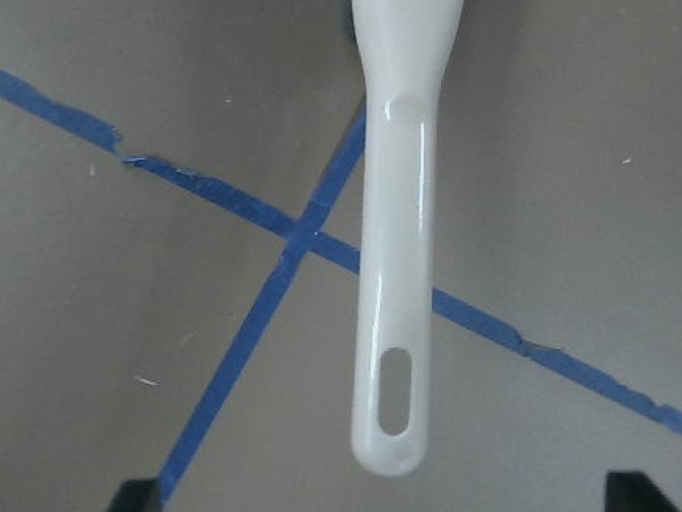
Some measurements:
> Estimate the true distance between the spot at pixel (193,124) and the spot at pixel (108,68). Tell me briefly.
roughly 3.8 centimeters
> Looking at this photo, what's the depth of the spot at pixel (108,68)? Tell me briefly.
Somewhere near 27.5 centimeters.
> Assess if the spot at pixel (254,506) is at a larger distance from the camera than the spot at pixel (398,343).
yes
